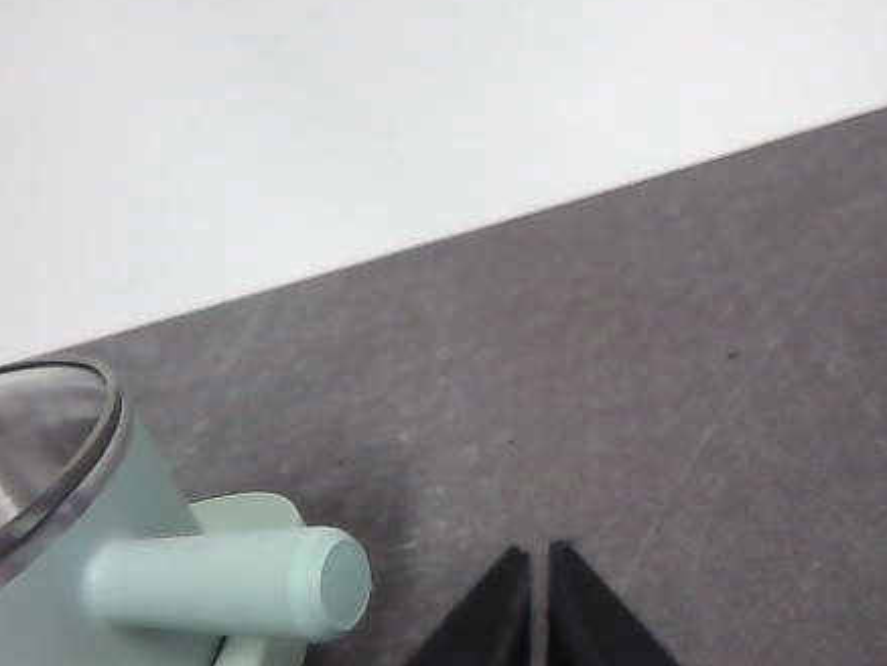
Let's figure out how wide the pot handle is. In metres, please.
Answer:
0.029
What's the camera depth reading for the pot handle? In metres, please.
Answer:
0.256
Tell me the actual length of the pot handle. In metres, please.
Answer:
0.089
